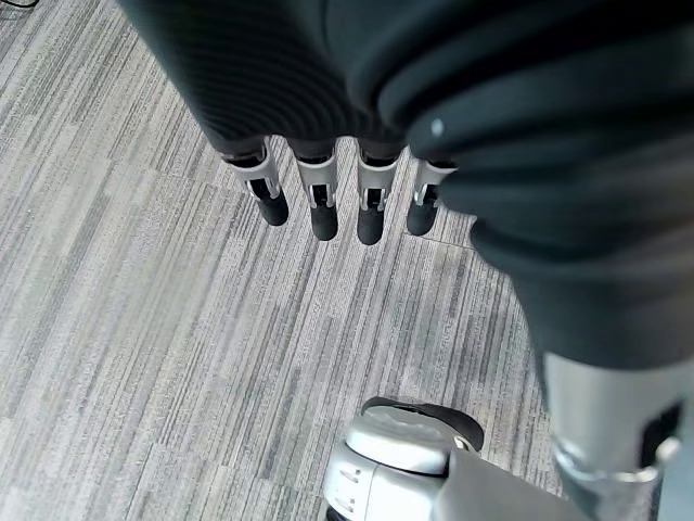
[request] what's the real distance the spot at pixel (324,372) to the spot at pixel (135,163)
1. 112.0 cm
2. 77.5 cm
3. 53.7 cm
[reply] 3
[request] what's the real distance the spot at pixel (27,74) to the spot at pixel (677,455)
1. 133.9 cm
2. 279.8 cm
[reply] 1
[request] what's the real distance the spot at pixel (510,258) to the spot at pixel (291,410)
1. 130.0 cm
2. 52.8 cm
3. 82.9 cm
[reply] 2
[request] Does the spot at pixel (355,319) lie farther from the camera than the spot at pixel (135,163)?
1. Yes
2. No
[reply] 2
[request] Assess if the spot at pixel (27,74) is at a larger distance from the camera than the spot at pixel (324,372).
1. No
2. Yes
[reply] 2
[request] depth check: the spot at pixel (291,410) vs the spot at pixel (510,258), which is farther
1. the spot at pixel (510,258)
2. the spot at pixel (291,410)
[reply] 2
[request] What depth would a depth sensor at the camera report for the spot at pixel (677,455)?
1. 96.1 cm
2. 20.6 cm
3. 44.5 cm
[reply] 3
